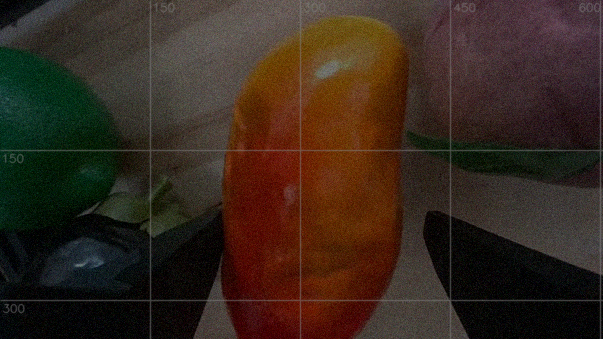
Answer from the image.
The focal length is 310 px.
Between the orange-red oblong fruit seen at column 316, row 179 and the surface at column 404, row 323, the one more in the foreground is the orange-red oblong fruit seen at column 316, row 179.
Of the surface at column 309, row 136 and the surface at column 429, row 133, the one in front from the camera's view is the surface at column 309, row 136.
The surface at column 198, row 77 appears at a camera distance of 138 millimetres.
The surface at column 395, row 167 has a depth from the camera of 84 millimetres.
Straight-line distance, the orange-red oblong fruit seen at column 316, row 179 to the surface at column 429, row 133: 70 millimetres.
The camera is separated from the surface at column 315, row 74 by 75 millimetres.
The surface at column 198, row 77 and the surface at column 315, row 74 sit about 82 millimetres from each other.
